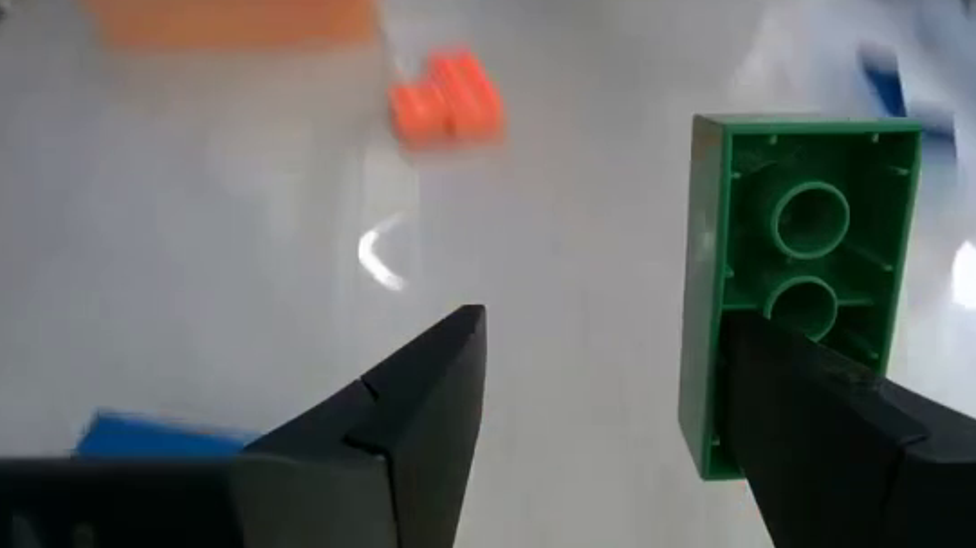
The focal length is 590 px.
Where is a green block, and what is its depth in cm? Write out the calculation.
Location: (803, 184)
Opposite edges: (684, 293), (895, 303)
Apparent size = sqrt((895 - 684)^2 + (303 - 293)^2) = 211 px
Actual size ≈ 3.5 cm
Distance = focal length * actual size / apparent size = 590 * 3.5 / 211 = 9.8 cm
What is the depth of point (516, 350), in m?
0.282
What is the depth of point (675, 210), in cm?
35.5
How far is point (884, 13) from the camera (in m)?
0.535
